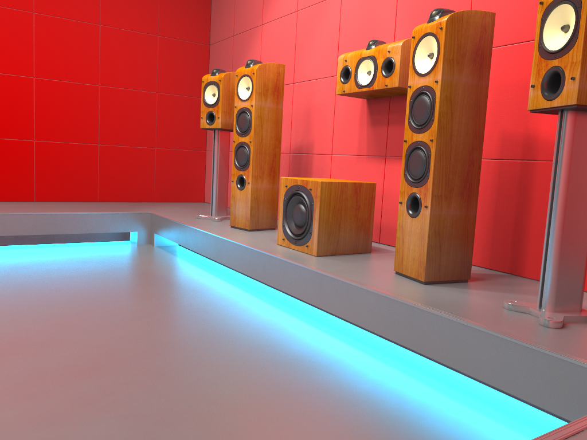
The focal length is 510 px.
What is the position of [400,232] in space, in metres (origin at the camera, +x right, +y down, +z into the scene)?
(0.44, 0.05, 2.08)

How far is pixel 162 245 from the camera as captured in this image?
12.7ft

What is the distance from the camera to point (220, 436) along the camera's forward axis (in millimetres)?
1271

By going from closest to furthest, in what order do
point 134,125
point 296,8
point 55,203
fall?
point 296,8 < point 55,203 < point 134,125

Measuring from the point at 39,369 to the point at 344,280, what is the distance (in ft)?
3.56

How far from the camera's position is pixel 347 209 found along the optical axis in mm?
2479

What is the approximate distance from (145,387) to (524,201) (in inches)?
66.2

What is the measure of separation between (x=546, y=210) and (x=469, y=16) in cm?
84

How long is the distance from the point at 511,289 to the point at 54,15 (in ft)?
13.0

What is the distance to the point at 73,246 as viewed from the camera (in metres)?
3.67

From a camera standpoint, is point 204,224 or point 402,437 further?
point 204,224

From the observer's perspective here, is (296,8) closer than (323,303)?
No

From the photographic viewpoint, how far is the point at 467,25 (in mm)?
1874

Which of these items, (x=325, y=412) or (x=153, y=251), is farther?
(x=153, y=251)

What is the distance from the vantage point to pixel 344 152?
3.18 meters

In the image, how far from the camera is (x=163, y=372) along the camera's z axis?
1624 mm

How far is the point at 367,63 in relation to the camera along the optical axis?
266cm

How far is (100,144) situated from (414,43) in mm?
3219

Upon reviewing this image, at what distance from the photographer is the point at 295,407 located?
144 centimetres

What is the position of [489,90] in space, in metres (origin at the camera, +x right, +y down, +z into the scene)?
(0.89, -0.59, 2.31)

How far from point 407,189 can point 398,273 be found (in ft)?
1.16

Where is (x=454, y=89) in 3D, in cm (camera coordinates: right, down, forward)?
(60, -49, 189)

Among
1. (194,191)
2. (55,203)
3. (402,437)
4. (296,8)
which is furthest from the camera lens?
(194,191)
